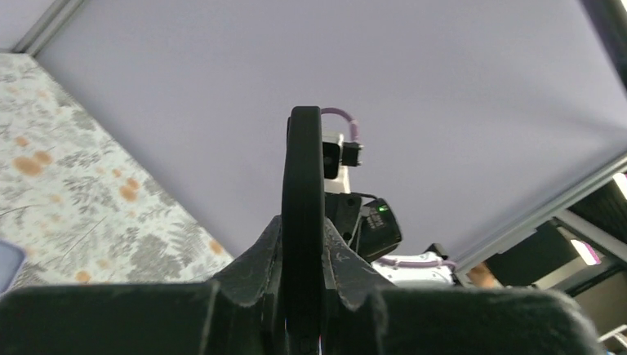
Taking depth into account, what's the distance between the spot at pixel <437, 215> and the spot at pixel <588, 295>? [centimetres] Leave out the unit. 496.7
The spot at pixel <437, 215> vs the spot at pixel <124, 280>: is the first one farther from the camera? yes
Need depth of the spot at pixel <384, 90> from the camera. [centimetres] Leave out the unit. 77.5
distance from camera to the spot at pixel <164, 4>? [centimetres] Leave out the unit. 72.9
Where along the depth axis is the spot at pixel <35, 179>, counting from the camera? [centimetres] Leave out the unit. 55.2
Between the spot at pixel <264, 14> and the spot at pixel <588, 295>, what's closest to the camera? spot at pixel <264, 14>
